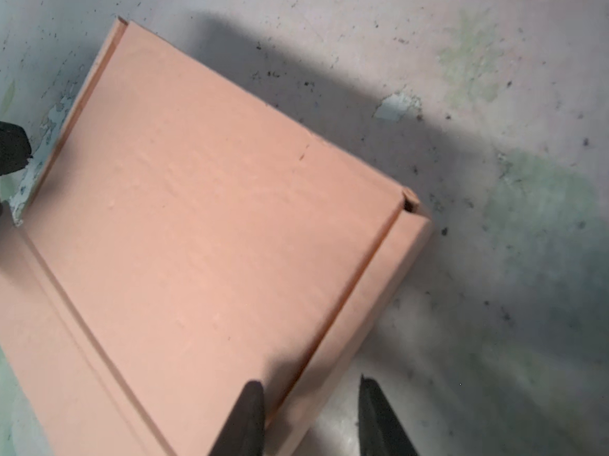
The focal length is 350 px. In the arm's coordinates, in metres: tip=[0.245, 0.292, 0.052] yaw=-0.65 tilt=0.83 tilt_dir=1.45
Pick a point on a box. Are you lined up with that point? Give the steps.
Box: pixel (206, 259)
Going straight down, the gripper lands at: (303, 399)
Error right in the picture ≈ -0.034 m
Error up in the picture ≈ 0.035 m
Picture right, in the arm's axes = (cos(yaw), sin(yaw)) = (cos(-0.65), sin(-0.65)) = (0.796, -0.605)
Picture up, in the arm's axes = (-sin(yaw), cos(yaw)) = (0.605, 0.796)
Move = error right × picture right + error up × picture up = -0.034 × (0.796, -0.605) + 0.035 × (0.605, 0.796) = (-0.006, 0.048) m
Goal = tip + move = (0.245, 0.292) + (-0.006, 0.048) = (0.239, 0.340) m
Length of the move = √((-0.006)² + 0.048²) = 0.048 m
Lined up (within 0.02 m)? 0.048 ≥ 0.02, so no
